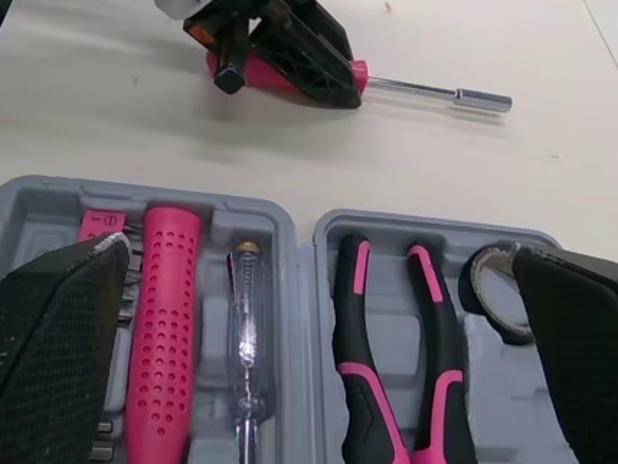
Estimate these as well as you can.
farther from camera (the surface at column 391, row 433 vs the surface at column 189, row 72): The surface at column 189, row 72.
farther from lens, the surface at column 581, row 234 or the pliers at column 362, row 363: The surface at column 581, row 234.
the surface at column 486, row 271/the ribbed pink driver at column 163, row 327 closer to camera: The ribbed pink driver at column 163, row 327.
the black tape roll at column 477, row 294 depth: 24.7cm.
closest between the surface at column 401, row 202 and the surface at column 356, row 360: The surface at column 356, row 360.
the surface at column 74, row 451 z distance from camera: 7.4cm.
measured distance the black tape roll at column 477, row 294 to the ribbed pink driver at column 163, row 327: 13.3cm.
